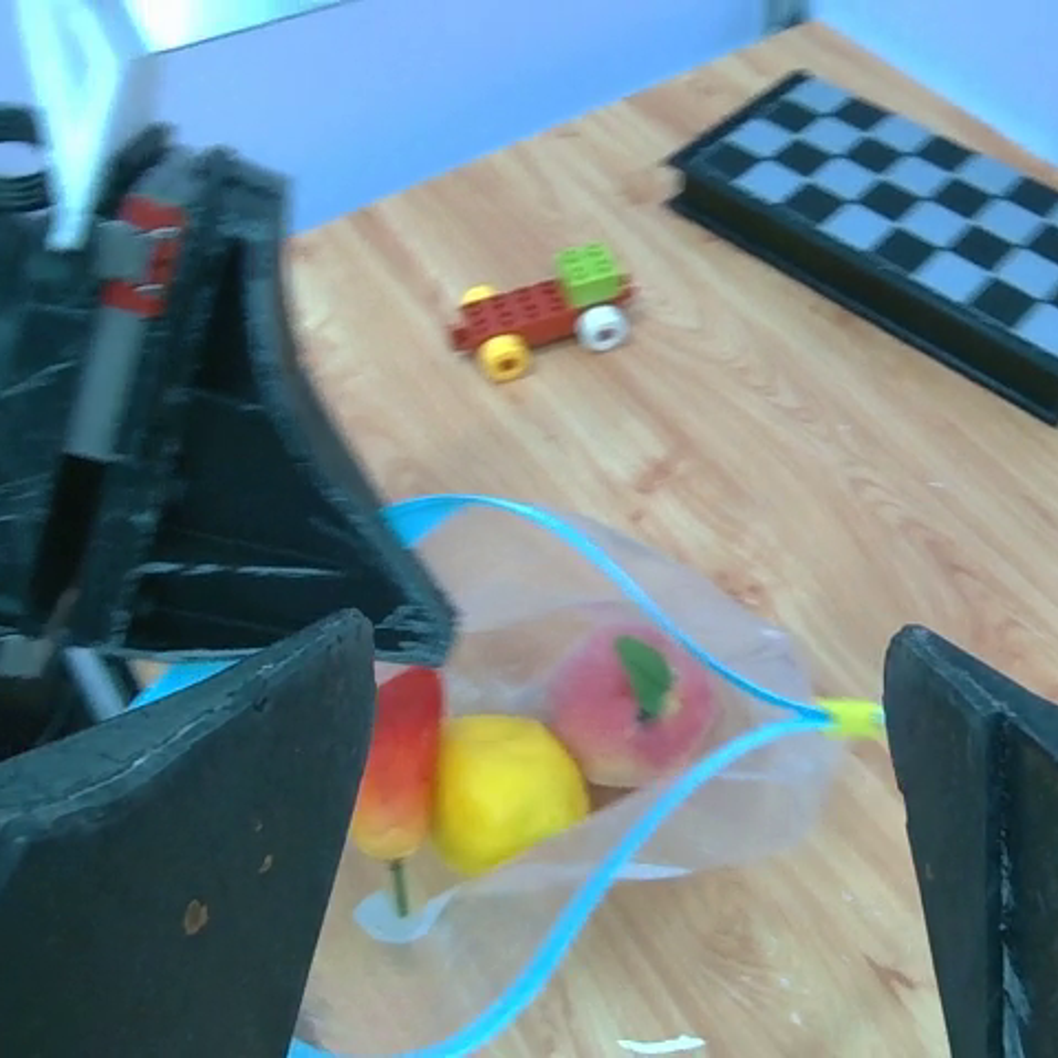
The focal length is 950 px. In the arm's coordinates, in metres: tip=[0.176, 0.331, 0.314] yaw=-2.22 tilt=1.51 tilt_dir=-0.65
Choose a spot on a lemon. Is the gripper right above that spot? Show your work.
Lemon: at (508, 781)
Going straight down, the gripper lands at: (649, 990)
Gap right in the picture ≈ -0.055 m
Gap up in the picture ≈ 0.060 m
Picture right, in the arm's axes = (cos(yaw), sin(yaw)) = (cos(-2.22), sin(-2.22)) = (-0.605, -0.797)
Picture up, in the arm's axes = (-sin(yaw), cos(yaw)) = (0.797, -0.605)
Move = gap right × picture right + gap up × picture up = -0.055 × (-0.605, -0.797) + 0.060 × (0.797, -0.605) = (0.081, 0.008) m
New position = tip + move = (0.176, 0.331) + (0.081, 0.008) = (0.257, 0.339) m
Distance to move = √(0.081² + 0.008²) = 0.081 m
Lined up (within 0.02 m)? 0.081 ≥ 0.02, so no
